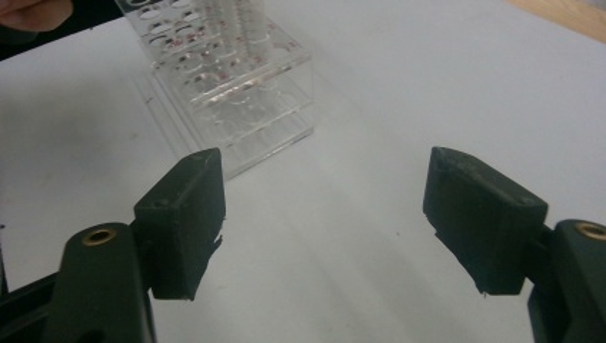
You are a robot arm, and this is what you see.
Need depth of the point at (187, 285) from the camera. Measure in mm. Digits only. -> 73
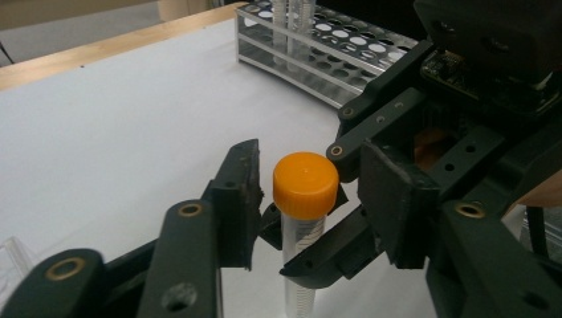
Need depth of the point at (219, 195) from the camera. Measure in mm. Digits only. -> 73
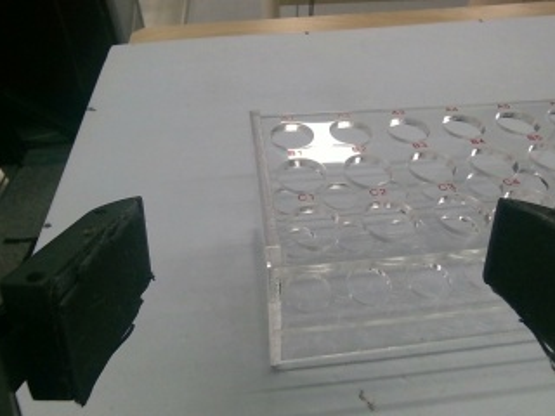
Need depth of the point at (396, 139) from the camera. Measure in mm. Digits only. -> 149
